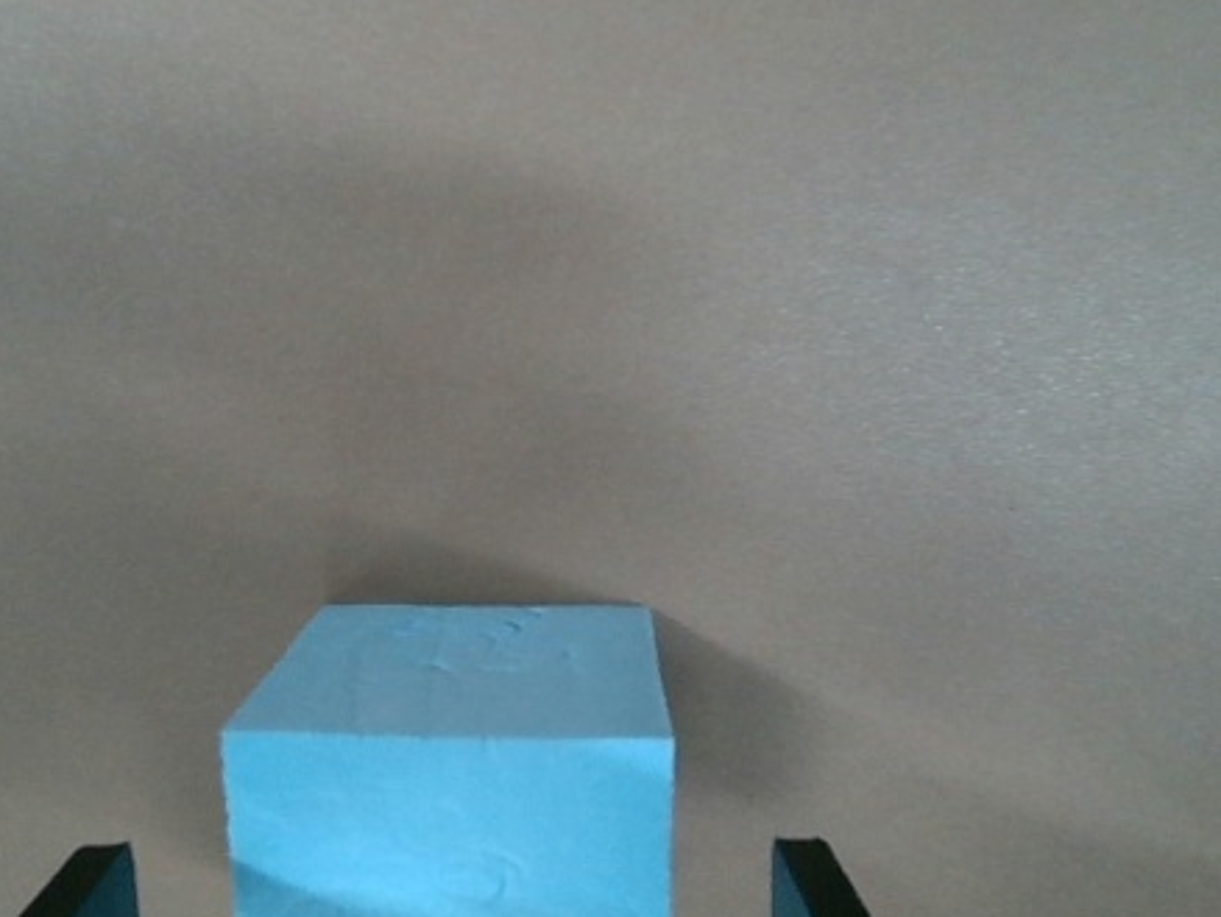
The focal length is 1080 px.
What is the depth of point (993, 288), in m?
0.183
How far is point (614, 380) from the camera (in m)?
0.190
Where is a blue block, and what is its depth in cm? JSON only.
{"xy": [447, 776], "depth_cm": 14.2}
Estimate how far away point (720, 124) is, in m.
0.181
